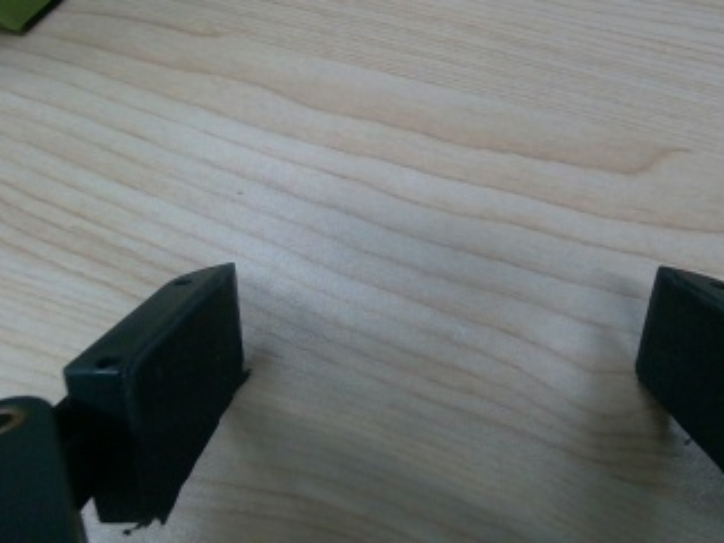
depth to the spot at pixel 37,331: 10.9 centimeters
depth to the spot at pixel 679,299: 7.7 centimeters
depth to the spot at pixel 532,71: 13.8 centimeters
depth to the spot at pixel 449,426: 9.4 centimeters
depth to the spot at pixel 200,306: 7.6 centimeters
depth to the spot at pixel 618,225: 11.3 centimeters
